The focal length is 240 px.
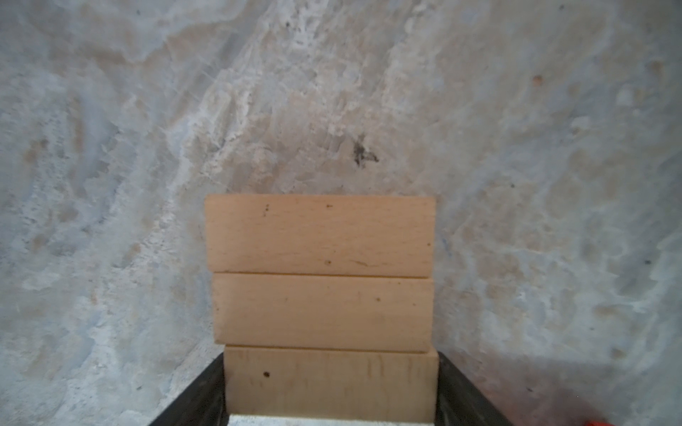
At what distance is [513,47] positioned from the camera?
82mm

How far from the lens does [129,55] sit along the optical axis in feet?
0.29

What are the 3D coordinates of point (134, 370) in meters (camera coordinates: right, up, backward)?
(-0.084, -0.057, -0.103)

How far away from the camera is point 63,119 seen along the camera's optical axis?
91 millimetres

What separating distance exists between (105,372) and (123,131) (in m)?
0.10

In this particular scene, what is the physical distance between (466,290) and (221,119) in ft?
0.37

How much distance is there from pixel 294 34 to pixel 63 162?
0.328 feet

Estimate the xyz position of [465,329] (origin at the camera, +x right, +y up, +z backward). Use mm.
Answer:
(54, -38, -95)

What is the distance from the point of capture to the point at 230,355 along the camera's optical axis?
78 millimetres

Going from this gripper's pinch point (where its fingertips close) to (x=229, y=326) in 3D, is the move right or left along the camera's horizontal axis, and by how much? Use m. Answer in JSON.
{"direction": "left", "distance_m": 0.031}

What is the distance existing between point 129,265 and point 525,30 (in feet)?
0.55

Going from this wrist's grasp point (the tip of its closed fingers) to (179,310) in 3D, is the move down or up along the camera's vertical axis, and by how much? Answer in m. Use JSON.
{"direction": "up", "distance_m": 0.019}

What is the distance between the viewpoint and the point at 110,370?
0.10 meters

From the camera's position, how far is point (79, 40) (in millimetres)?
88

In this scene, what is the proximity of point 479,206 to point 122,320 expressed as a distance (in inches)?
5.89

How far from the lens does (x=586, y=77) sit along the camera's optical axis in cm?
8.2

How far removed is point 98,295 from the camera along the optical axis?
0.10m

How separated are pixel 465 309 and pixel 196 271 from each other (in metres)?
0.11

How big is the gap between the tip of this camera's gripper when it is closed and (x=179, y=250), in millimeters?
73

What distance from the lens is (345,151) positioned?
0.291 ft

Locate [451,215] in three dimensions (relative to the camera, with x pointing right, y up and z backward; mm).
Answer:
(46, 4, -90)

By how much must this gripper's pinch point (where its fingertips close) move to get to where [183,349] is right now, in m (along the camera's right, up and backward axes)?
(-0.060, 0.003, -0.006)
